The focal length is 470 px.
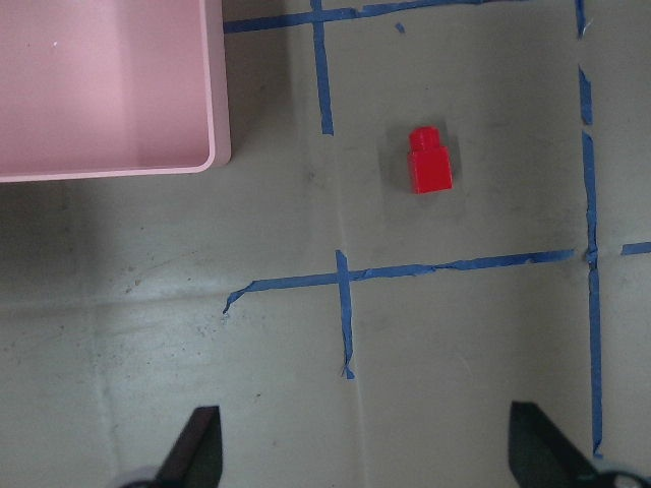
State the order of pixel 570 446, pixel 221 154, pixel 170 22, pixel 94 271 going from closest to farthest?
pixel 570 446 < pixel 221 154 < pixel 170 22 < pixel 94 271

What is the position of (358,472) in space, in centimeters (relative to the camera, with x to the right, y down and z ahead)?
(3.2, 22.8, 47.4)

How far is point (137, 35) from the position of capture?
0.422 metres

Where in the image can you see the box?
[101, 168]

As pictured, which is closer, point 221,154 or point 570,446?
point 570,446

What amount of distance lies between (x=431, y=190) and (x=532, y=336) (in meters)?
0.179

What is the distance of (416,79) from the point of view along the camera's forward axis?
429 millimetres

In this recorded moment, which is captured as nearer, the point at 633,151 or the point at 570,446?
the point at 570,446

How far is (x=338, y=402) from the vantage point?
1.527 ft

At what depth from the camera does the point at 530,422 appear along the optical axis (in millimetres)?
131

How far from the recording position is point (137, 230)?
0.446 metres

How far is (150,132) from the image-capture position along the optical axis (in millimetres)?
432

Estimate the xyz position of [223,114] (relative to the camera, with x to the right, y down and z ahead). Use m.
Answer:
(-0.086, -0.109, 0.392)

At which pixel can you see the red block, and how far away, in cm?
(429, 162), 40.7 cm

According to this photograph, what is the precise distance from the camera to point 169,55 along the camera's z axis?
424 millimetres

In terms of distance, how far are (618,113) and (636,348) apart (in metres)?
0.225

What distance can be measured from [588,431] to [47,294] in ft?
1.797

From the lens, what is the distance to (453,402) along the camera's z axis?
465 mm

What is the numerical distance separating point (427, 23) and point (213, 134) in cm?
22.7
